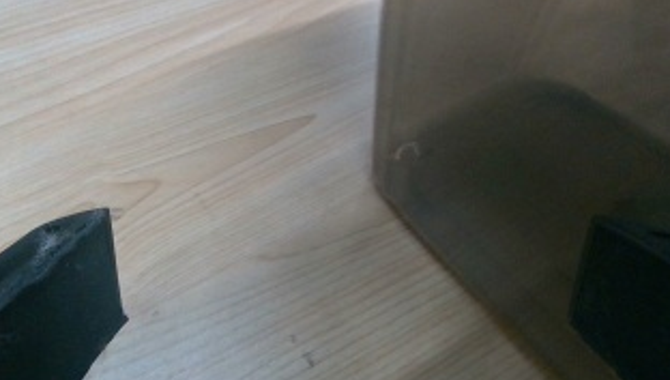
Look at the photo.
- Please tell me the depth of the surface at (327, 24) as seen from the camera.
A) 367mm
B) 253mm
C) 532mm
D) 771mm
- B)
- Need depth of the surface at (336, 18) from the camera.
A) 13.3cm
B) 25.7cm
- B)
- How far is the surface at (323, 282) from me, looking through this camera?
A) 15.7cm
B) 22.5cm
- A)
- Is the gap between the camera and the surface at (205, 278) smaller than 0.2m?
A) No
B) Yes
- B)
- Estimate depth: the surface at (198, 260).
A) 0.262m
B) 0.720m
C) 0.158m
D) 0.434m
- C)
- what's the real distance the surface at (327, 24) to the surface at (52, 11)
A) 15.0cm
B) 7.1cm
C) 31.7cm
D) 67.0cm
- A)
